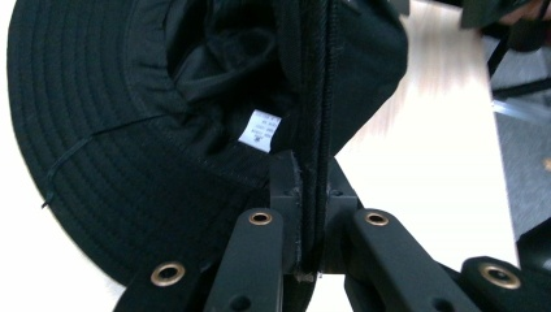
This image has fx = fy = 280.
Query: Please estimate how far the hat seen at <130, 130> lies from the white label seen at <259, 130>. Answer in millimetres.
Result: 81 mm.
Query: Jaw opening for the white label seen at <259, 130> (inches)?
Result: 0.7 in.
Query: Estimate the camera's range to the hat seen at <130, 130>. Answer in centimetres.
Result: 17.6 cm.
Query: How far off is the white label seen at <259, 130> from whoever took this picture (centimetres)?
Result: 18.7 cm.
